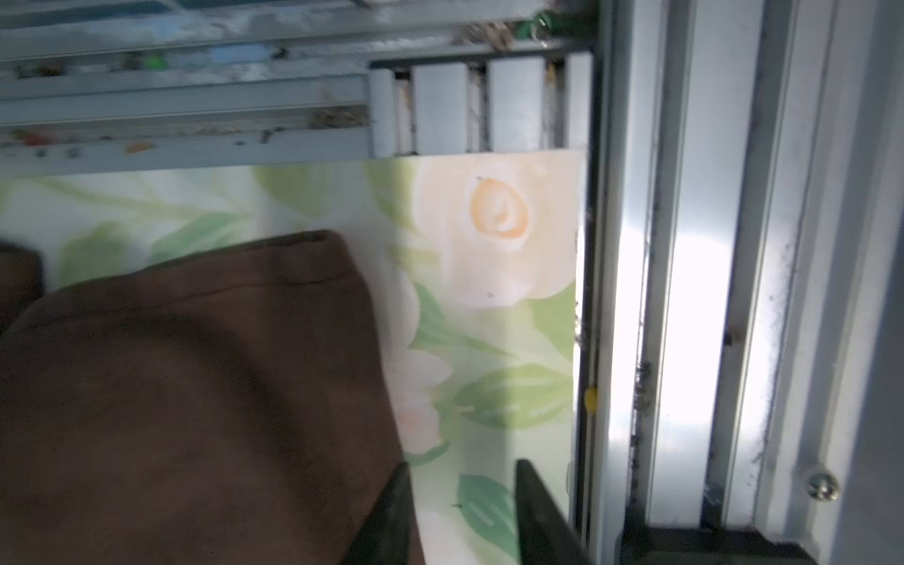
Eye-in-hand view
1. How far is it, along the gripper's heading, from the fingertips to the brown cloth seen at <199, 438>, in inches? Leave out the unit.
0.9
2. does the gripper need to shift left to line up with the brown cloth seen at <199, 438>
yes
